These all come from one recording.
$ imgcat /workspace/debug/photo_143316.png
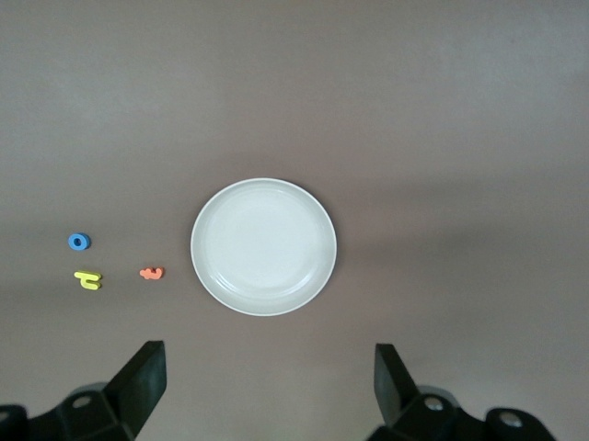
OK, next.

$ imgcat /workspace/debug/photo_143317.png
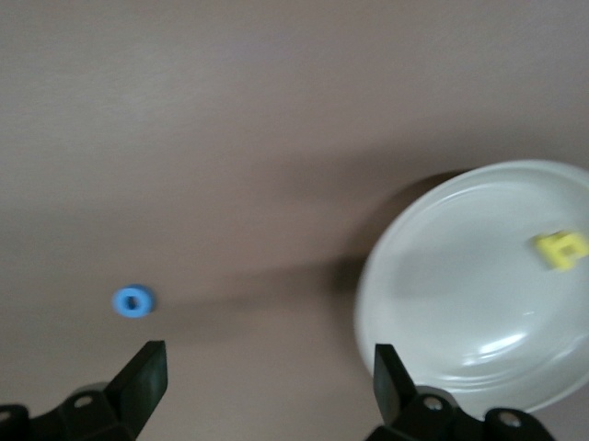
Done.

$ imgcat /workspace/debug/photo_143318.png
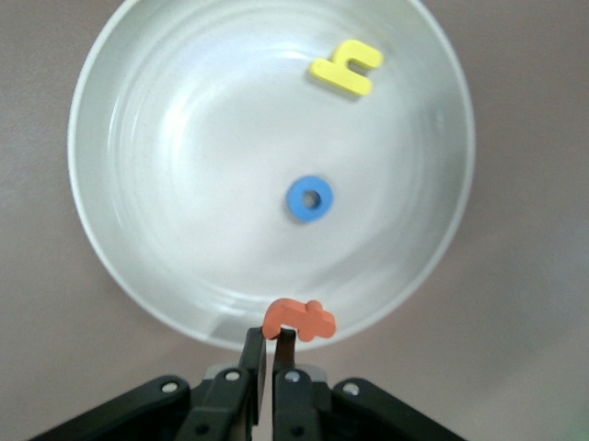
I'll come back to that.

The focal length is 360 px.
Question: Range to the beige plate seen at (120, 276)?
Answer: About 17.1cm

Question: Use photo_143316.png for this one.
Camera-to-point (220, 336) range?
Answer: About 54.4cm

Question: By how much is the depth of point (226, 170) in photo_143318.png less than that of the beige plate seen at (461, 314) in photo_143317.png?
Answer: 8.0cm

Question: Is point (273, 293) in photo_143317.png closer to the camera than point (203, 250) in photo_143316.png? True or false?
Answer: True

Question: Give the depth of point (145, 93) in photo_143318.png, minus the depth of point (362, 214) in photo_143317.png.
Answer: -8.2cm

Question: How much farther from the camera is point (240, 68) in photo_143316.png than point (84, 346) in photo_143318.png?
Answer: 24.3cm

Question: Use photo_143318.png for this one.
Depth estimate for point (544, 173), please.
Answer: About 23.1cm

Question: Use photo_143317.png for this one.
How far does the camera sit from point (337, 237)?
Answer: About 25.5cm

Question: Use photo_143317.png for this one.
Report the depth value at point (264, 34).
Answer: About 22.0cm

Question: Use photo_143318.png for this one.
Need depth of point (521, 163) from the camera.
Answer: About 22.6cm

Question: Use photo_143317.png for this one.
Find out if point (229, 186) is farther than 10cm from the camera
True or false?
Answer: True

